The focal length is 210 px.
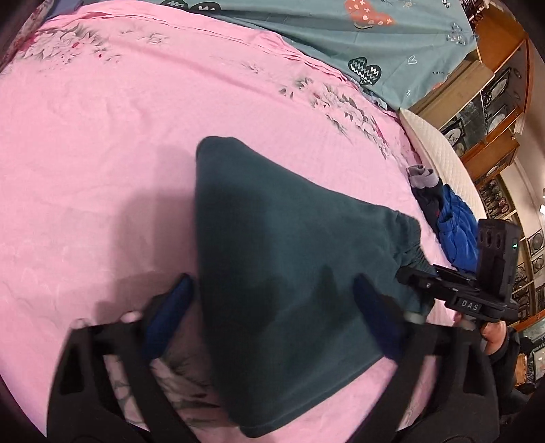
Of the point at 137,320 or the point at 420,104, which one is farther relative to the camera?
the point at 420,104

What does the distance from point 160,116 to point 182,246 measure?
0.126 metres

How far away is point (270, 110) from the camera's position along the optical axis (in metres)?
0.241

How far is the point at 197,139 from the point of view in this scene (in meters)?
0.166

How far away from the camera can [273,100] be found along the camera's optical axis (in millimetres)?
257

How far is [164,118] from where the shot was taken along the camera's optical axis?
0.158 m

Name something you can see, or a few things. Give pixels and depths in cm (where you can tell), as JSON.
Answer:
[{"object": "dark teal pants", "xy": [282, 266]}, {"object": "white pillow", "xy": [439, 153], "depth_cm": 56.6}, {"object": "pink floral sheet", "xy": [102, 153], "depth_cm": 11.5}]

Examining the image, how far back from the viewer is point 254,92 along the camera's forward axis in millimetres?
244

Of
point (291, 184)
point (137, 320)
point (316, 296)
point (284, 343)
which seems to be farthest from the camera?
point (291, 184)

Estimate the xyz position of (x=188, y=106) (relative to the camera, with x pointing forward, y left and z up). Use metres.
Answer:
(0.178, 0.084, 0.111)

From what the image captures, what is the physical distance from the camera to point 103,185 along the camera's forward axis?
0.109 meters

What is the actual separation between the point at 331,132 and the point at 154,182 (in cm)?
26.6

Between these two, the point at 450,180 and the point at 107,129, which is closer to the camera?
the point at 107,129

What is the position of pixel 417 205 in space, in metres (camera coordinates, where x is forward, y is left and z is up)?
(0.439, -0.370, 0.028)

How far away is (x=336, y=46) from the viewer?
433mm

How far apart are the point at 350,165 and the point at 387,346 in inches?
10.28

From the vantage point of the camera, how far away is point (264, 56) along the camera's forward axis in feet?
1.070

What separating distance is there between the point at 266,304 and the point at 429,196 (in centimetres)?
57.1
